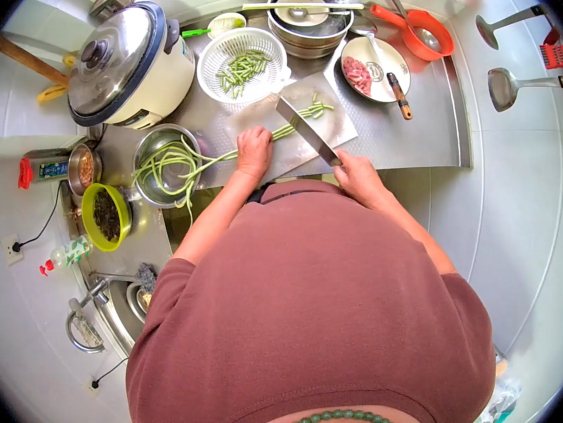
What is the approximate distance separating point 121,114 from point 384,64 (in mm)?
643

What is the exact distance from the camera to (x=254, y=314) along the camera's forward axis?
6.65 inches

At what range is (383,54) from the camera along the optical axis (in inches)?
16.01

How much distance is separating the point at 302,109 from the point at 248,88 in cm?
14.6

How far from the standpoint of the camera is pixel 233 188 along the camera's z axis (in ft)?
1.379

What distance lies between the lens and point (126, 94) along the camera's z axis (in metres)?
0.273

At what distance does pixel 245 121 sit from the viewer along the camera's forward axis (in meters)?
0.500

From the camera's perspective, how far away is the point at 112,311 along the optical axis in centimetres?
68.9

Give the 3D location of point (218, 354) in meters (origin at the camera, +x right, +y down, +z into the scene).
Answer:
(-0.051, 0.116, 0.143)

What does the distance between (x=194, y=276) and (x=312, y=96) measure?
0.475 meters

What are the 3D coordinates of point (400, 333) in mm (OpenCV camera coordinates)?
(99, 101, 139)

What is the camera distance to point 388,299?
0.164 m

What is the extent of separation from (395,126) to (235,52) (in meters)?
0.485

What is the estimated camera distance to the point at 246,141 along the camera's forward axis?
43.9 centimetres

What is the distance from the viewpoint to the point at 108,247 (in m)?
0.516

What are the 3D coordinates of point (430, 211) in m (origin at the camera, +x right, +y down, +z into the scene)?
(0.621, 0.001, 0.751)

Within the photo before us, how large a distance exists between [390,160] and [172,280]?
57.4 cm
